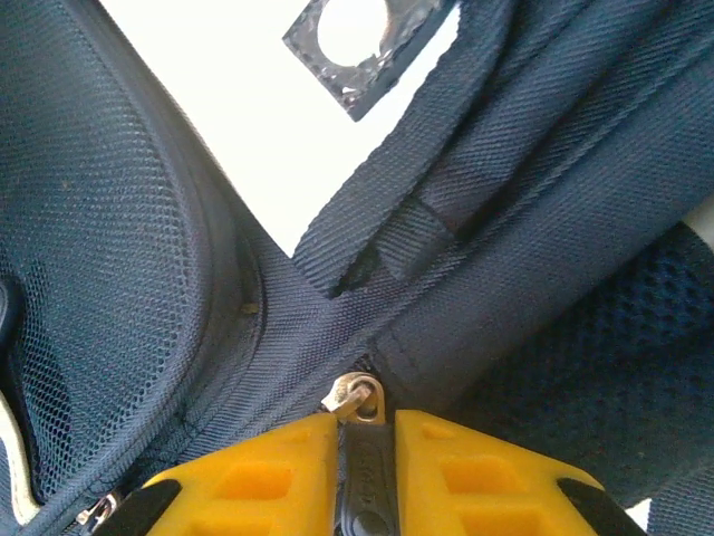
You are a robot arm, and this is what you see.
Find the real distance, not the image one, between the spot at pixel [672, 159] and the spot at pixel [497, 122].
2.8 centimeters.
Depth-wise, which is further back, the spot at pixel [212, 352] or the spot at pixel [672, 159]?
The spot at pixel [212, 352].
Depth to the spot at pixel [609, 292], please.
8.1 centimeters.
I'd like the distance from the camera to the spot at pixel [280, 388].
9.8 centimeters.
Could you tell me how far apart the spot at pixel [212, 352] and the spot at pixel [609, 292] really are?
8.3 centimeters.
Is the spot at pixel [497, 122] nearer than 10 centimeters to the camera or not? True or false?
True.
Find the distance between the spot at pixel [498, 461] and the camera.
6.9 centimeters.
